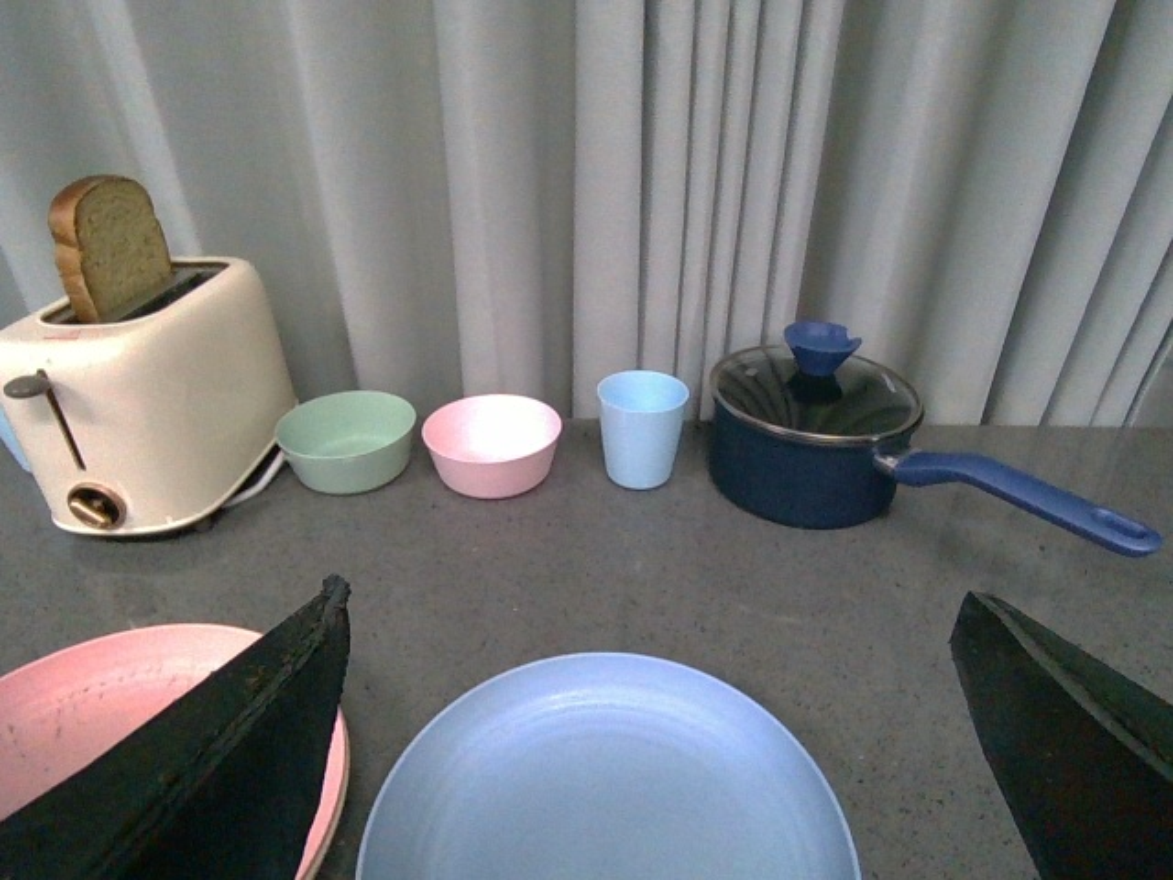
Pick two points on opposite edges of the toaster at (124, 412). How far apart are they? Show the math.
Actual size ≈ 21.1 cm
Endpoints: (24, 448), (283, 357)
Apparent size = √((283 - 24)² + (448 - 357)²) = 275 px
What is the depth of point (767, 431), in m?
0.55
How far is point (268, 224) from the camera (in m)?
0.66
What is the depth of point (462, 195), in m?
0.60
